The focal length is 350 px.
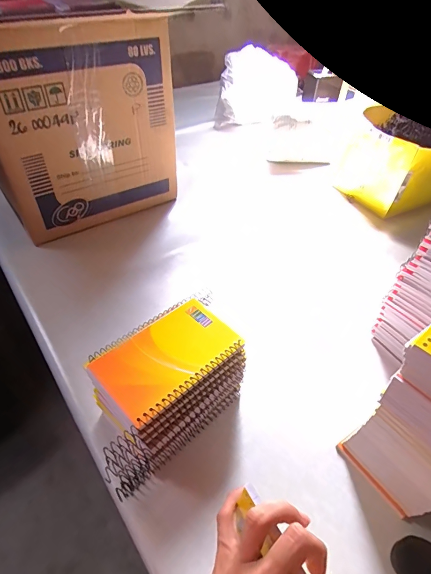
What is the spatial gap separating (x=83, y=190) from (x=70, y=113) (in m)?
0.12

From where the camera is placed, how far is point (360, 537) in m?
0.32

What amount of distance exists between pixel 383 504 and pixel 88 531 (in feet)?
3.16

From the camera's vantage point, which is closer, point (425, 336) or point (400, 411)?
point (425, 336)

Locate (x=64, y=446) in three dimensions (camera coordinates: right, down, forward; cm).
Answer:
(-47.7, 50.7, 112.4)

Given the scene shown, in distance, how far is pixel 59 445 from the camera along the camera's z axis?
1122 millimetres

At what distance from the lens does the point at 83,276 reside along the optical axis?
532mm

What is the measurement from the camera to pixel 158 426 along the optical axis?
0.31 m

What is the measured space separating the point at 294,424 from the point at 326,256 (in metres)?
0.34

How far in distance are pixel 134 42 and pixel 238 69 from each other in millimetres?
508

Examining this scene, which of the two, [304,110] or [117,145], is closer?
[117,145]

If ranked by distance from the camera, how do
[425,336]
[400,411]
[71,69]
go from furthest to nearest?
1. [71,69]
2. [400,411]
3. [425,336]

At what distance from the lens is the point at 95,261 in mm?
551

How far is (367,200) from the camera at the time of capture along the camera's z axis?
0.69m

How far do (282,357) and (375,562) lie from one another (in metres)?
0.24

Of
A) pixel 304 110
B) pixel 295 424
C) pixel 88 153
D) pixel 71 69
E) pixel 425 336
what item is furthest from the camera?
pixel 304 110

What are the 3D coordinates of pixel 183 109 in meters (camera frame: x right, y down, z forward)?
(-0.091, -0.510, 1.021)

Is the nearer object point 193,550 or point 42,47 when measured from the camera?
point 193,550

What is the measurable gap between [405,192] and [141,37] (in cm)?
50.5

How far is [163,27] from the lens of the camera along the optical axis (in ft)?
1.64

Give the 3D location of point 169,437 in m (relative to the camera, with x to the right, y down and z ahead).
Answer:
(-0.042, 0.137, 0.325)

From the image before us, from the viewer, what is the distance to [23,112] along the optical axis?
452 millimetres

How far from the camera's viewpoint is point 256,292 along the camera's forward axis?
0.61m
